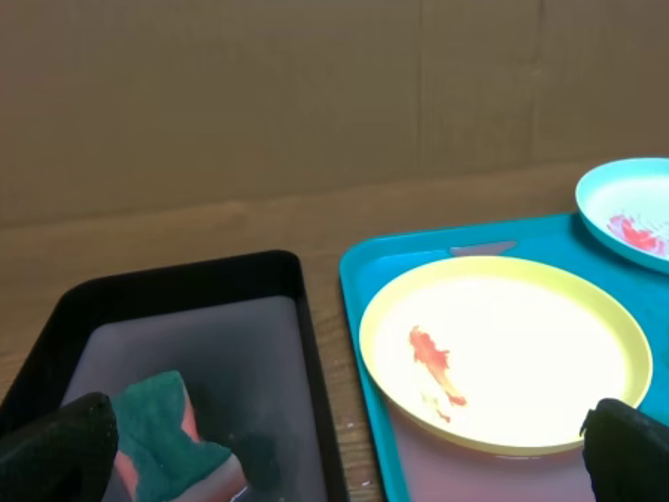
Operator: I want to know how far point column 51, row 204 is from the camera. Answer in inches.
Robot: 23.8 inches
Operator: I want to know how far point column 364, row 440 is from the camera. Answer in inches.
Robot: 11.4 inches
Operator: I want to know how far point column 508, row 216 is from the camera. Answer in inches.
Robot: 20.0 inches
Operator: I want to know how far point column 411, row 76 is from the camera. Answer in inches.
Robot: 22.3 inches
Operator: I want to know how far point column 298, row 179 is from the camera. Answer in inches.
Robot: 24.1 inches
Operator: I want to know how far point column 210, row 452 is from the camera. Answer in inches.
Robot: 10.1 inches
